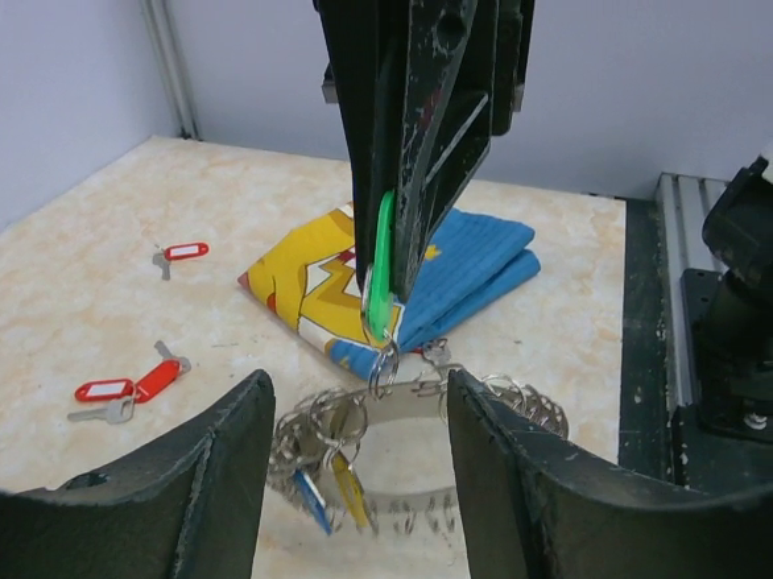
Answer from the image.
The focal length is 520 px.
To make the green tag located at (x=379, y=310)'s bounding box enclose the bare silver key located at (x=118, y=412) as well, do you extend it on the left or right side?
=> left
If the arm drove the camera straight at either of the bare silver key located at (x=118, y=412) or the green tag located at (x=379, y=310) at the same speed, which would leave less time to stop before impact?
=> the green tag
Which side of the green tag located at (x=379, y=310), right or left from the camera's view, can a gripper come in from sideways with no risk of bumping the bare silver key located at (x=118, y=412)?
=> right
